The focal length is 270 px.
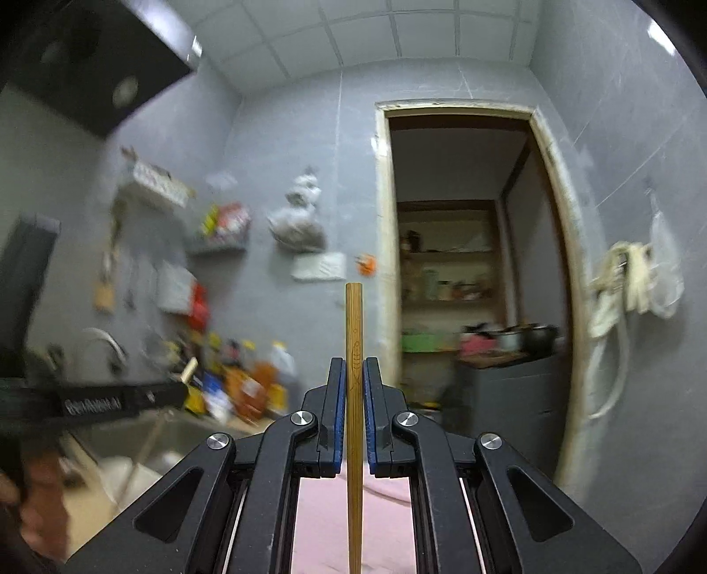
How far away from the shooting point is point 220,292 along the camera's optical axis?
0.984 m

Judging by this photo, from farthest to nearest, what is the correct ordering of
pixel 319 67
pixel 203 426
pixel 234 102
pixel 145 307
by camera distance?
pixel 234 102 > pixel 319 67 > pixel 145 307 > pixel 203 426

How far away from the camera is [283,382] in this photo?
30.45 inches

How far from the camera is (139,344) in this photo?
0.696 meters

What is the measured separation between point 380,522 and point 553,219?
3.730 ft

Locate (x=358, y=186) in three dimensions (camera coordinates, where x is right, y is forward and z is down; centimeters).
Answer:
(2.8, 91.3, -38.7)

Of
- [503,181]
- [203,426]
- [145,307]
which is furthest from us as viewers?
[503,181]

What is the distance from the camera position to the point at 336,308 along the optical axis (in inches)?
33.99

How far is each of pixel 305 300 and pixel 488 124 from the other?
3.637 feet

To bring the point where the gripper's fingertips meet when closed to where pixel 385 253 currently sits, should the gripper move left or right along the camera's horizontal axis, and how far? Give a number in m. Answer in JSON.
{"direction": "right", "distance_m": 0.111}

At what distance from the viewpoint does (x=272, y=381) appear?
30.15 inches

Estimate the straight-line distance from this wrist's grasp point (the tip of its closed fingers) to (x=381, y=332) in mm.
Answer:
711

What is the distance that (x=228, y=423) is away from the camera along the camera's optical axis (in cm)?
69.1

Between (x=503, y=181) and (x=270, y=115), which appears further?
(x=503, y=181)

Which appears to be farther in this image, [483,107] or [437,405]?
[437,405]

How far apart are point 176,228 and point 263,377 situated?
2.175ft

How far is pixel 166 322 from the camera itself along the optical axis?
83.0 centimetres

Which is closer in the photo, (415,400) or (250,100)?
(250,100)

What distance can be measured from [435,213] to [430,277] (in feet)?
1.820

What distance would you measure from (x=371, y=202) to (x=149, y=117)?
92.6 centimetres

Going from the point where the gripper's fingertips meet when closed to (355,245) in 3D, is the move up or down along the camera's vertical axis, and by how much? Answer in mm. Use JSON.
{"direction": "up", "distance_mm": 197}

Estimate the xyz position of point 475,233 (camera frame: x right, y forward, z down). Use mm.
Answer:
(1040, 2063, -514)

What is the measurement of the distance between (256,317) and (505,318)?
1.733 metres

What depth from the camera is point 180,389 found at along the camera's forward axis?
15.7 cm

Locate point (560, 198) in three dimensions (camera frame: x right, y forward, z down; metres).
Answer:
(0.805, 0.765, -0.373)

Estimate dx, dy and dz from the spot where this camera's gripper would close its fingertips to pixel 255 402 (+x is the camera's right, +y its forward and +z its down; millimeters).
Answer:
(-283, 598, 282)

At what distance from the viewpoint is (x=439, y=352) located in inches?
76.52
